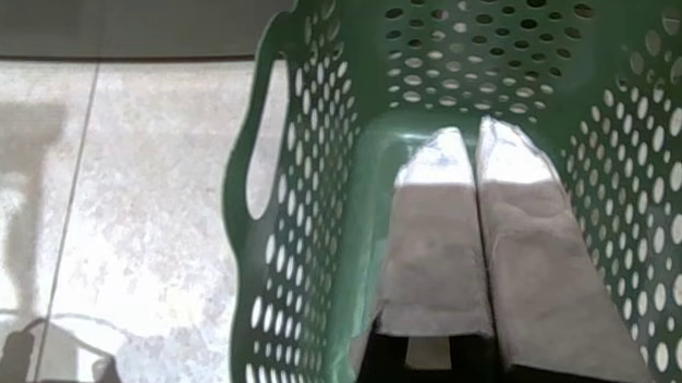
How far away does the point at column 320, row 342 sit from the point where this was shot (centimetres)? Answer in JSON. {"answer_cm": 64.7}
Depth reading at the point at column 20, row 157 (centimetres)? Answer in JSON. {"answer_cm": 78.1}
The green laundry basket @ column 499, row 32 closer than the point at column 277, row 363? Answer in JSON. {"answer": false}
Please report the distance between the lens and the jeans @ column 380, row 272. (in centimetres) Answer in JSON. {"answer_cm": null}
